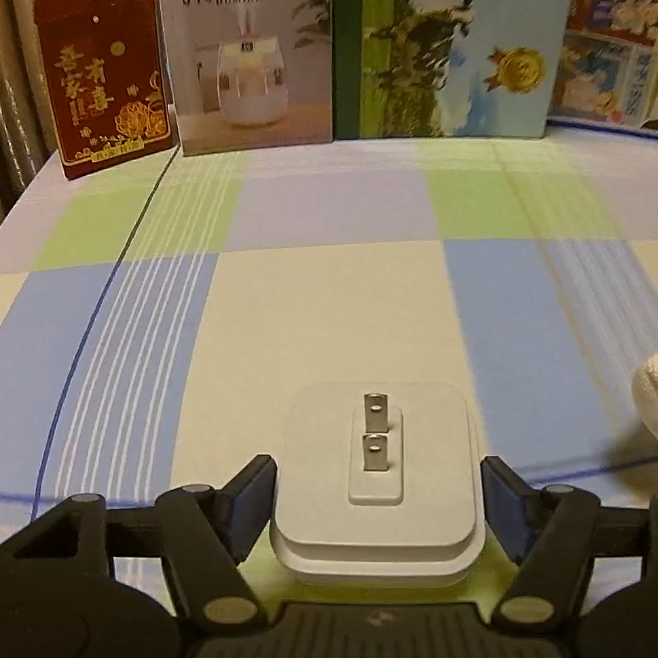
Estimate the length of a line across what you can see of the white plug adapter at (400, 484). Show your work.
Actual size: about 5.3 cm
Edge pixels: (277, 484), (480, 484)
Apparent size = 480 - 277 = 203 px
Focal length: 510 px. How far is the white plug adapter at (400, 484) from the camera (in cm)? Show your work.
Distance from the camera = focal length * actual size / apparent size = 510 * 5.3 / 203 = 13.3 cm
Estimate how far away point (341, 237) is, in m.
0.33
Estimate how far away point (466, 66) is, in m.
0.38
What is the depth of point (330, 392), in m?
0.15
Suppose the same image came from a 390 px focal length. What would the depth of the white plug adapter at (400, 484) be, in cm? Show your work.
Distance from the camera = focal length * actual size / apparent size = 390 * 5.3 / 203 = 10.2 cm
